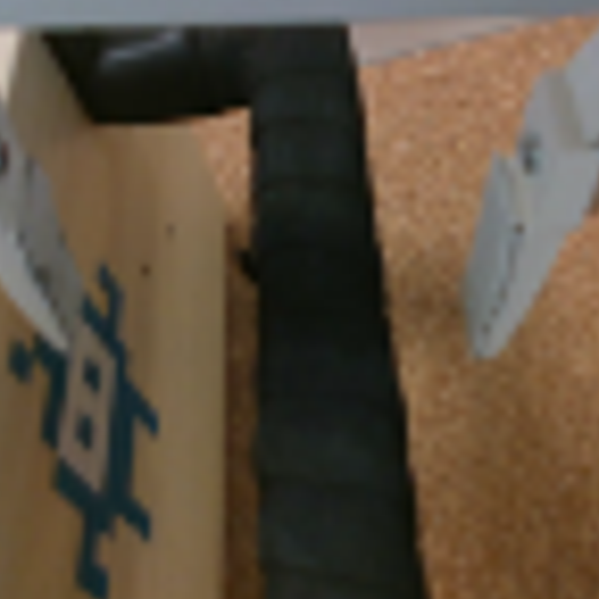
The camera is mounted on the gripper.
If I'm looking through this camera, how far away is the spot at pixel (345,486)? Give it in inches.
6.1 in
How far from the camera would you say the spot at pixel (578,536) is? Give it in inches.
11.6 in
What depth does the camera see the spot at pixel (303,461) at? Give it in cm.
15.9 cm
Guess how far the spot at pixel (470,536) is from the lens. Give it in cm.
30.4 cm
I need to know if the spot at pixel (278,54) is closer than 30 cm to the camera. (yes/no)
yes
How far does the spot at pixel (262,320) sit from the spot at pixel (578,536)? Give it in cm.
17.0 cm
